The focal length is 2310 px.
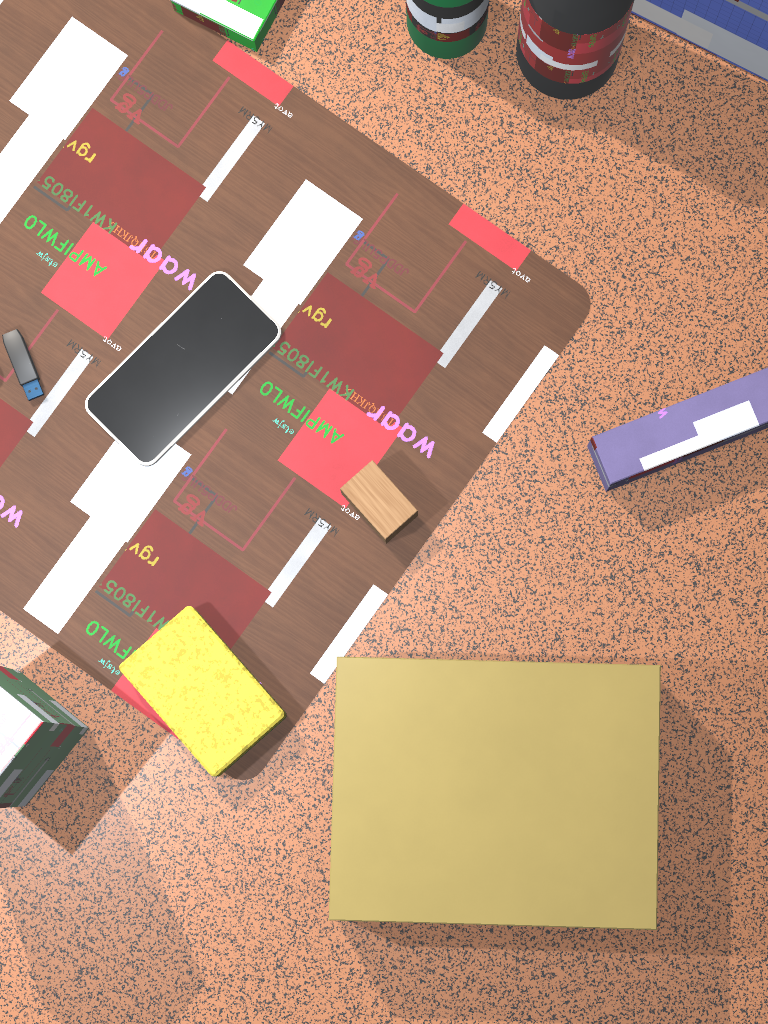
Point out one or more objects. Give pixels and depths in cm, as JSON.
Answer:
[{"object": "phone", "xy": [183, 368], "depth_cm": 167.1}, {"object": "sponge", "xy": [202, 691], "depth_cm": 162.0}]

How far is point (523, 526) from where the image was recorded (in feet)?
5.455

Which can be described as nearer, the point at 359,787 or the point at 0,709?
the point at 0,709

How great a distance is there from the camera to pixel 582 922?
155.1 cm

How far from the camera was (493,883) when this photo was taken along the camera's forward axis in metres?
1.555

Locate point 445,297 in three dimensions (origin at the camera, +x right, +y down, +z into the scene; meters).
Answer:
(0.045, -0.156, 1.682)

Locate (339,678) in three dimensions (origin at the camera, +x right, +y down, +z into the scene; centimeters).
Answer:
(-3.0, 11.3, 157.3)

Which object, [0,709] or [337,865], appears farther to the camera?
[337,865]

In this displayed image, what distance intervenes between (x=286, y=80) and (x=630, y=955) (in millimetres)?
681

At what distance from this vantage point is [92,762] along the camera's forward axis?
164.9 cm

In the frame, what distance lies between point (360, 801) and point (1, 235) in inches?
19.53

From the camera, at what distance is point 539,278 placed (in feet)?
5.518

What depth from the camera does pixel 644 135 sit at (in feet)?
5.555

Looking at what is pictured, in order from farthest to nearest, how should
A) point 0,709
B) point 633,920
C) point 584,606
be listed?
point 584,606
point 633,920
point 0,709

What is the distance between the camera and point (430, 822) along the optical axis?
1.561 metres

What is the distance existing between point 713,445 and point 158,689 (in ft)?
1.404

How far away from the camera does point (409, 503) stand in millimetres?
1631

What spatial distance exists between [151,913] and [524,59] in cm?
66.8
